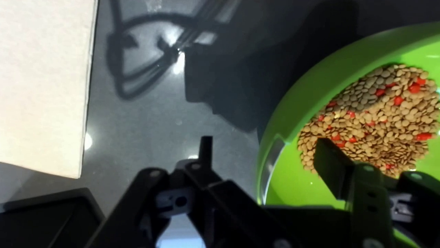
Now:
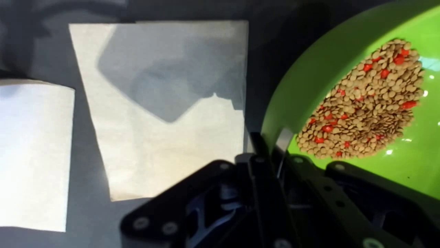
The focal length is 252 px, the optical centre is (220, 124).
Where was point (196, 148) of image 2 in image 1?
[30, 116]
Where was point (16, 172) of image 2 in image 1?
out of view
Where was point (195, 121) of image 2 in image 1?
[30, 85]
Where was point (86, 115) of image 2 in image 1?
out of view
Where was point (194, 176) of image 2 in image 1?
on the gripper
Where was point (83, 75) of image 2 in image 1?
out of view
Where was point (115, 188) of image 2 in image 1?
out of view
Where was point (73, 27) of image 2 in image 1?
out of view
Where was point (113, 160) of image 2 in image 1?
out of view
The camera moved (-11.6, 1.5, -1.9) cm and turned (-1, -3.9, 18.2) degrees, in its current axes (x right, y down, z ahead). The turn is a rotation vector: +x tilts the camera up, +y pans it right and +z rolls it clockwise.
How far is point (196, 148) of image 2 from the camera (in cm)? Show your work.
Same point in image 1: (30, 116)
Lens distortion: small
Without the rotation = (30, 116) rotated by (1, 3.9, -18.2) degrees = (61, 166)
Parallax in x = 61 - 196 = -135 px
Pixels from centre = 61 - 220 = -159 px
Depth = (focal length × move right - pixels from centre × move ahead) / parallax = (252 × (-11.6) - (-159) × (-1.9)) / (-135) = (-2923.2 - 302.1) / (-135) = -3225.3 / (-135) = 23.9 cm
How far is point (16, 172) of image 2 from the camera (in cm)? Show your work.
Same point in image 1: out of view, so can't triangulate
Depth ≈ 22.5 cm
